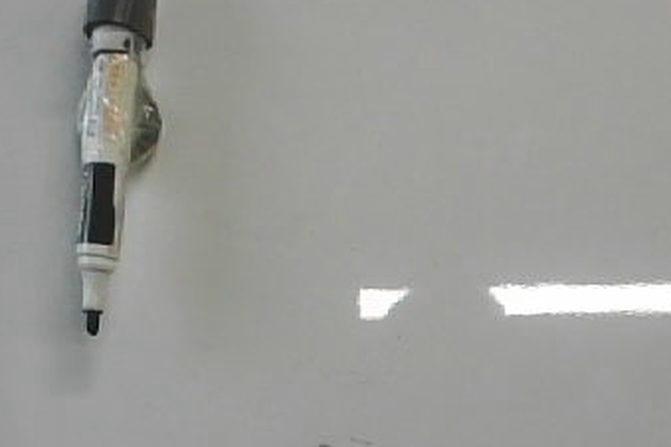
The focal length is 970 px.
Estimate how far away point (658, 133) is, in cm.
35.8
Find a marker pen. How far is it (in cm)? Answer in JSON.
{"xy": [109, 127], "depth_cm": 33.2}
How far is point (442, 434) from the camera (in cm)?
35.3
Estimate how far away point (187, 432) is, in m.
0.35
